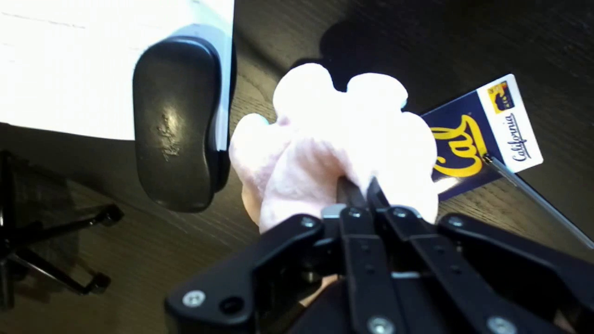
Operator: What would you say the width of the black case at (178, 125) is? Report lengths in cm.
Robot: 8.4 cm
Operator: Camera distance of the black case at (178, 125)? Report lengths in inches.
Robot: 11.9 in
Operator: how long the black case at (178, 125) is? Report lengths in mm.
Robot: 175 mm
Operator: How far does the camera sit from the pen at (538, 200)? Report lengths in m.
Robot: 0.338 m
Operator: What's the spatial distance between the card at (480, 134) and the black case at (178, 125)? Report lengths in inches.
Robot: 10.9 in
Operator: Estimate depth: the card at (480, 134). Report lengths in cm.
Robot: 31.6 cm
